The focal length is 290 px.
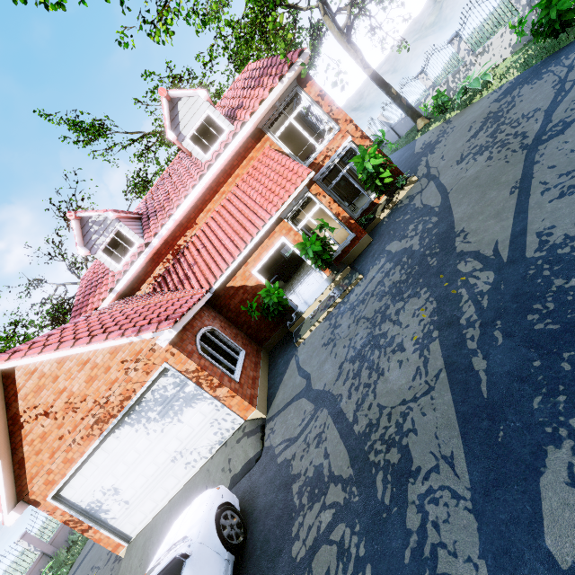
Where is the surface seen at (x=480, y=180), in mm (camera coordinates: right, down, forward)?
(4721, -2630, 7043)

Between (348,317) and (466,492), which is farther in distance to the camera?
(348,317)

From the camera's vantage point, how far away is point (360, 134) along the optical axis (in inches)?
464

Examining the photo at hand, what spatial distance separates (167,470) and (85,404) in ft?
9.09

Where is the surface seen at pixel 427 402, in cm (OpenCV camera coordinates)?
(186, 153, 382)

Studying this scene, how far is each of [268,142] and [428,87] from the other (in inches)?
491

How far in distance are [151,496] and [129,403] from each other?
2.95m

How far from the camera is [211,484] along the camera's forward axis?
6.90 metres

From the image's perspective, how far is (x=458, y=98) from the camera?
502 inches

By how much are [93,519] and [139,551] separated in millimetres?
1676

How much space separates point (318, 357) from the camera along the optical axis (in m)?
7.45

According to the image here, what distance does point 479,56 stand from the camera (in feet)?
44.9

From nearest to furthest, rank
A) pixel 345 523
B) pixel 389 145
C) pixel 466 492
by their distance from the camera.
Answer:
pixel 466 492
pixel 345 523
pixel 389 145

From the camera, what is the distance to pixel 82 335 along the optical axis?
7.21 meters

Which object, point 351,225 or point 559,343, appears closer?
point 559,343

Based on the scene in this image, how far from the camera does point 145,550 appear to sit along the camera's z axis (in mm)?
7293

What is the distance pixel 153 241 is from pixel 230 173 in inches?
165

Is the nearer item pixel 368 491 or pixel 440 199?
pixel 368 491

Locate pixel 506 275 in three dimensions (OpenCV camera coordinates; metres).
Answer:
(3.23, -0.18, 4.25)

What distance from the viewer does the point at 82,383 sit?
7.05m

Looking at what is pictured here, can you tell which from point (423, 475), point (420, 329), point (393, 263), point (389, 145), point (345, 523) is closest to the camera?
point (423, 475)

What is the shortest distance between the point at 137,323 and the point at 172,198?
6.93 metres

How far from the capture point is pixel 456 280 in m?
5.09
